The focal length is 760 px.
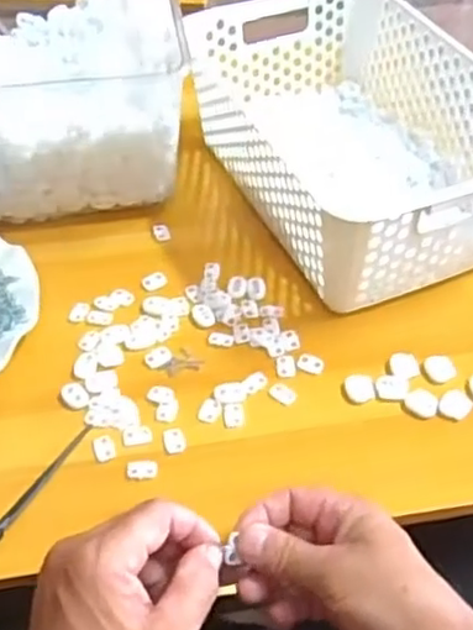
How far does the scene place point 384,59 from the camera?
722mm

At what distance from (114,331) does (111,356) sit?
24 millimetres

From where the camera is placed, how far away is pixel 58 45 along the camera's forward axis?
754 millimetres

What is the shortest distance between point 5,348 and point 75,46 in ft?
1.119

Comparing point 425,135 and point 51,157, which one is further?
point 425,135

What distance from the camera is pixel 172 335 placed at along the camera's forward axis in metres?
0.576

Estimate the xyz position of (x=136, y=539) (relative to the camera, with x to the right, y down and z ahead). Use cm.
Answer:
(-4.9, 11.0, 36.7)

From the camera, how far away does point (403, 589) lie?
36.8 cm

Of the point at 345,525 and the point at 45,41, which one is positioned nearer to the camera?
the point at 345,525

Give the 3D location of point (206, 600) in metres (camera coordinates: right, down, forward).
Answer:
(-0.015, 0.143, 0.370)

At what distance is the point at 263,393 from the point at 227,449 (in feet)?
0.173

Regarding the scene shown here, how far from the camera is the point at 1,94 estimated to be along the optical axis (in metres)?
0.692

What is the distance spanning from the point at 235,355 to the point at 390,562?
8.75 inches

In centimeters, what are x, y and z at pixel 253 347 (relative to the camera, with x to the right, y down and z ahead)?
(1.3, 2.5, 56.6)

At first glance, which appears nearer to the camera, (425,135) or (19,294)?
(19,294)

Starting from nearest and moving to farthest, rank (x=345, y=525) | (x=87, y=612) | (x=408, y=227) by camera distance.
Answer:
(x=87, y=612)
(x=345, y=525)
(x=408, y=227)

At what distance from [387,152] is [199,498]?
35.3 centimetres

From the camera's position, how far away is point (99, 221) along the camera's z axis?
67.9 cm

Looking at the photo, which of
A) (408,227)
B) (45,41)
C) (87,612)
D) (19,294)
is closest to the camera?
(87,612)

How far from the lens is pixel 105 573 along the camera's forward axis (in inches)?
13.76

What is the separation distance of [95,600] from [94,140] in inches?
14.64

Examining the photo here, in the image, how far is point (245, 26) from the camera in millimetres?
705

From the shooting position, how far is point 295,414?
1.722ft
